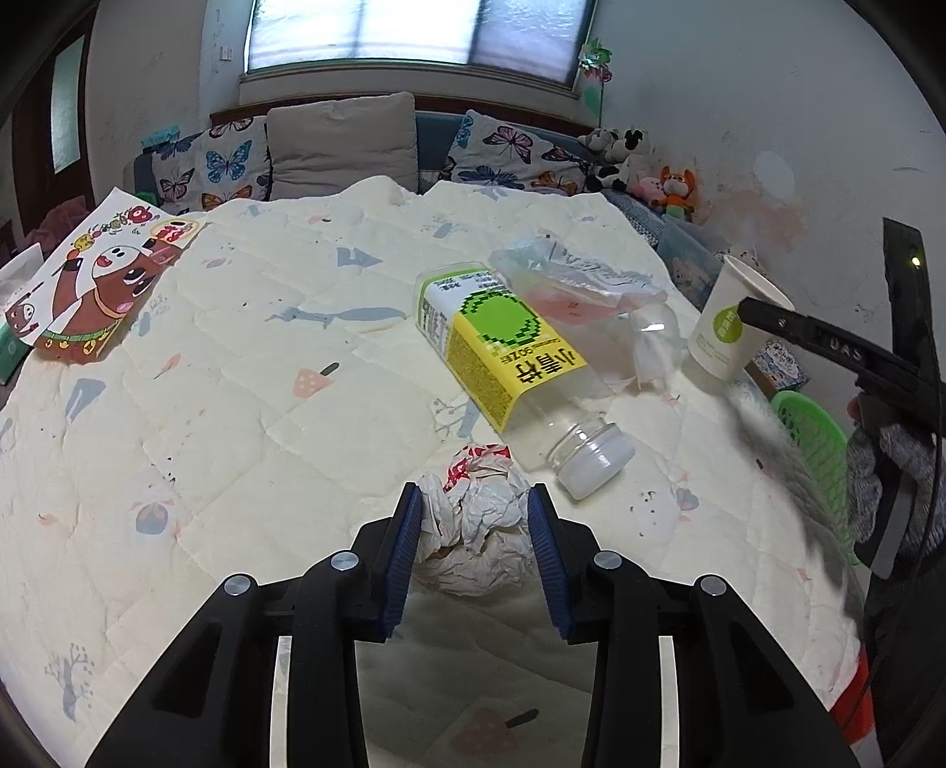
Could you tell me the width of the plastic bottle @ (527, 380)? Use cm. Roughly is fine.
6 cm.
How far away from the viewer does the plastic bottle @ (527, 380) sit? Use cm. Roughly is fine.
17 cm.
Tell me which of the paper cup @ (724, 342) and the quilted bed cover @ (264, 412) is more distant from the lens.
The paper cup.
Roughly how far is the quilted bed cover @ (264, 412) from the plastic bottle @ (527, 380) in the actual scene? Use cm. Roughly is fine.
15 cm.
